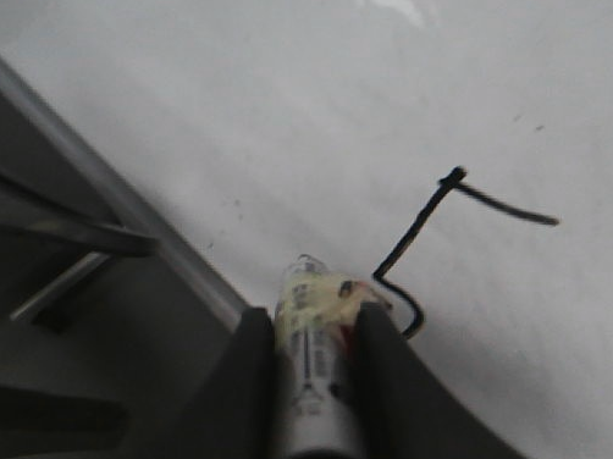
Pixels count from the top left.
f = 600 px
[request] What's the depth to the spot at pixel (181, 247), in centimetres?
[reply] approx. 32.4 cm
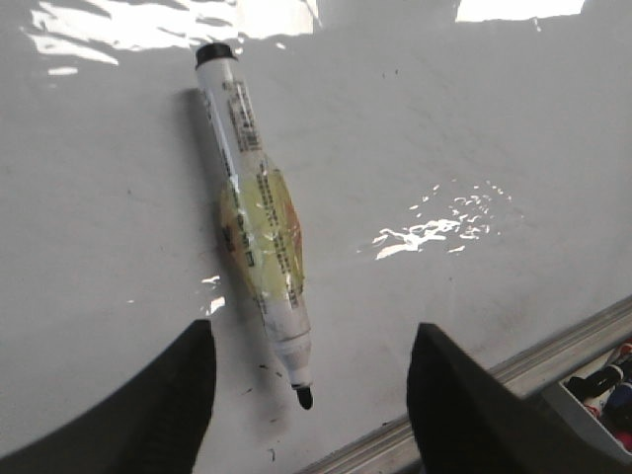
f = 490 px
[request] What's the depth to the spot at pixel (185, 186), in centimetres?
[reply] approx. 18.0 cm
